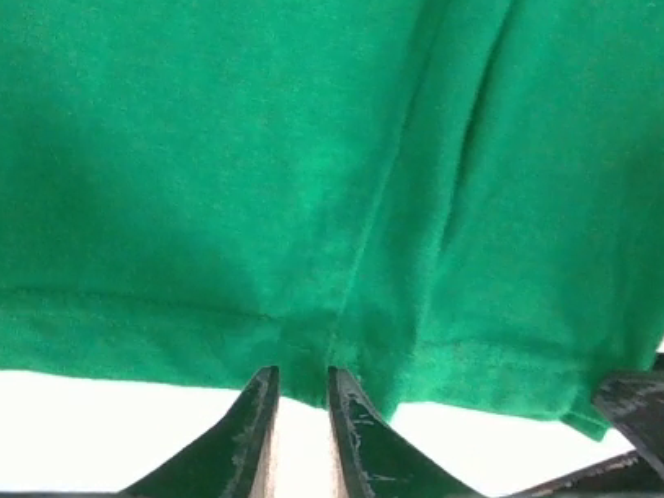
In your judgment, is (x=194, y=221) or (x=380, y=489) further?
(x=194, y=221)

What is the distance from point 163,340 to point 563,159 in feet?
0.353

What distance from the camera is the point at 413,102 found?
0.468ft

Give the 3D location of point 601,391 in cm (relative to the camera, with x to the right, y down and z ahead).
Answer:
(8.1, 4.3, 19.2)

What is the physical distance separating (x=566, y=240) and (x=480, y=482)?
9.2cm

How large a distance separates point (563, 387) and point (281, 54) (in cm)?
12.8

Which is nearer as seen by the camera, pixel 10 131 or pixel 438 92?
pixel 10 131

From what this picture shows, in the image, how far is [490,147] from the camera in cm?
15.3

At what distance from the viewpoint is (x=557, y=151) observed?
0.161m

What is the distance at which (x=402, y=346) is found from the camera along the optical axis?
16.0 cm

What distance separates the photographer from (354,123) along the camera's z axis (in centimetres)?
14.1

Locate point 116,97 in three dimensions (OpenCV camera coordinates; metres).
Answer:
(-0.041, -0.029, 0.122)

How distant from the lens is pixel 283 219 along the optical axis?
14.4 centimetres

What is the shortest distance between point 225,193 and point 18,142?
41mm

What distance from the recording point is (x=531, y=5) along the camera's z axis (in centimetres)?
14.2

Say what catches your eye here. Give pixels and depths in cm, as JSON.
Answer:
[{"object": "hem", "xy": [188, 314], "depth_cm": 14.6}]

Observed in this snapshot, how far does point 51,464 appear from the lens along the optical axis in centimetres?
15.3

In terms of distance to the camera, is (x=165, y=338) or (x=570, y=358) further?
(x=570, y=358)
